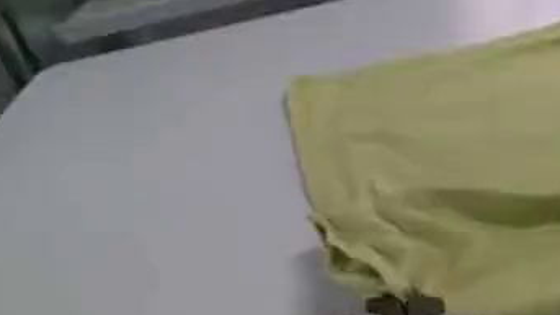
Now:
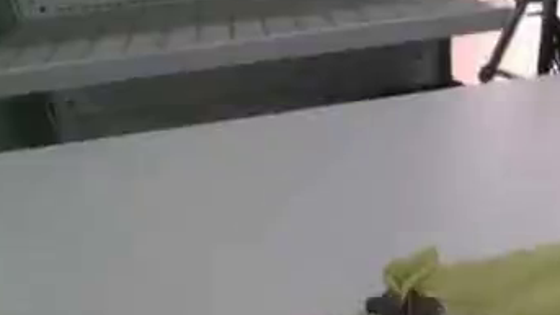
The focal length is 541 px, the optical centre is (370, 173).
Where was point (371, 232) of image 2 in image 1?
[325, 62]
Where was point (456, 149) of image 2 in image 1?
[389, 19]
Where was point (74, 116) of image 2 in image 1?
hidden
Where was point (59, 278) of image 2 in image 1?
[161, 97]
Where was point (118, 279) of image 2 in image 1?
[190, 94]
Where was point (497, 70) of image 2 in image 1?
out of view
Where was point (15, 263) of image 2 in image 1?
[137, 94]
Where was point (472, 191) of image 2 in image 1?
[389, 39]
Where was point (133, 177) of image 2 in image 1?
[194, 53]
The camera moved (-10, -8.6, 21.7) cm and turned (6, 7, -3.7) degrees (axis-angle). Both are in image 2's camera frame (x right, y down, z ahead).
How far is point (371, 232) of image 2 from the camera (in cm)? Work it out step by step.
Same point in image 1: (325, 62)
Lens distortion: small
Corrected for the turn = (325, 62) rotated by (-6, -7, 3.7) degrees = (264, 114)
Shift in y = 114 − 232 = -118 px
Pixels from centre = 114 − 173 = -59 px
Depth = (focal length × move down − pixels from centre × move ahead) ÷ shift = (541 × (-8.6) − (-59) × 21.7) ÷ (-118) = (-4652.6 − (-1280.3)) ÷ (-118) = -3372.3 ÷ (-118) = 28.6 cm
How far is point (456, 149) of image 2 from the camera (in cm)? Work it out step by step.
Same point in image 1: (389, 19)
Lens distortion: small
Corrected for the turn = (389, 19) rotated by (-6, -7, 3.7) degrees = (331, 78)
Shift in x = 331 − 456 = -125 px
Pixels from centre = 331 − 370 = -39 px
Depth = (focal length × move right − pixels from centre × move ahead) ÷ shift = (541 × (-10) − (-39) × 21.7) ÷ (-125) = (-5410 − (-846.3)) ÷ (-125) = -4563.7 ÷ (-125) = 36.5 cm
